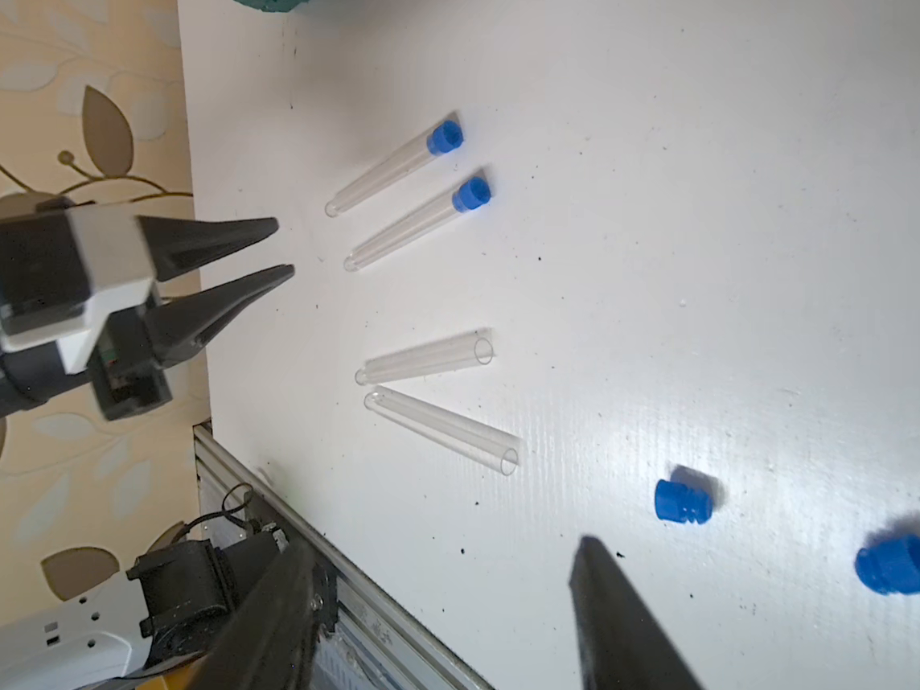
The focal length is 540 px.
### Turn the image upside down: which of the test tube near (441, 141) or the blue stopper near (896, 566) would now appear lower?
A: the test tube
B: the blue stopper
A

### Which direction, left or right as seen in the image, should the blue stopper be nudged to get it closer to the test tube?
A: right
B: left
B

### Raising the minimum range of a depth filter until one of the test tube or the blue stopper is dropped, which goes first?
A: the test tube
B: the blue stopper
B

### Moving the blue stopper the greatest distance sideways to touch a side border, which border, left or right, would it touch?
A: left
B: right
A

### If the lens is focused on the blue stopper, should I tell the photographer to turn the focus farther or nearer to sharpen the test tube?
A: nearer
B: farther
B

